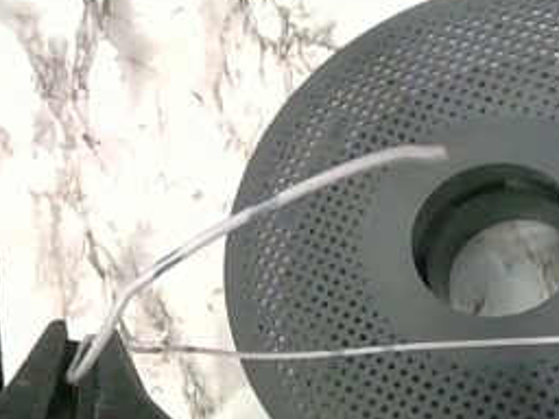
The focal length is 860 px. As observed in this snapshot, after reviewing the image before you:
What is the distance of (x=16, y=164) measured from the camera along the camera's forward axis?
1.618 feet

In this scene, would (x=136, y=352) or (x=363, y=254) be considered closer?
(x=363, y=254)

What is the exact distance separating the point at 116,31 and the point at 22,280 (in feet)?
0.511

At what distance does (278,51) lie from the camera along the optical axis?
1.474ft

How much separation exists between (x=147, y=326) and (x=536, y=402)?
7.91 inches

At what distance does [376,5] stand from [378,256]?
0.543ft

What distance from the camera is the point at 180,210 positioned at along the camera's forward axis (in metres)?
0.438

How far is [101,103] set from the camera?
48.4 cm

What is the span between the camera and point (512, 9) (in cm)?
33.3

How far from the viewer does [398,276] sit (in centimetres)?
31.4

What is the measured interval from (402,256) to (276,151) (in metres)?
0.069

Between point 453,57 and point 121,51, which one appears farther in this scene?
point 121,51

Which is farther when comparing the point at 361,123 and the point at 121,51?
the point at 121,51

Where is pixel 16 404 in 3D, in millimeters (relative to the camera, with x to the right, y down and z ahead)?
(-32, 24, 101)

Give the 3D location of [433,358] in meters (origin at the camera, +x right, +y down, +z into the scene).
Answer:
(0.050, 0.050, 0.299)

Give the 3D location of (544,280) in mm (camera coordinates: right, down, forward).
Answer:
(104, 29, 363)

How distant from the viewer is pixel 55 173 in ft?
1.570

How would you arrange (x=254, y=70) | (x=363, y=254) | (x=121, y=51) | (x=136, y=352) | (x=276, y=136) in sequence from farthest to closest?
(x=121, y=51), (x=254, y=70), (x=136, y=352), (x=276, y=136), (x=363, y=254)

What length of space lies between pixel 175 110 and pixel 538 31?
0.655ft

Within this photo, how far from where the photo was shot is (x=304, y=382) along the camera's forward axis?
31.2 cm

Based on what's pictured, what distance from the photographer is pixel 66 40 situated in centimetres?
51.1

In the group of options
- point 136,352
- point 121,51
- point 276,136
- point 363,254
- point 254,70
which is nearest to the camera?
point 363,254

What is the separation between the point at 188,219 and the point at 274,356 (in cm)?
13.4
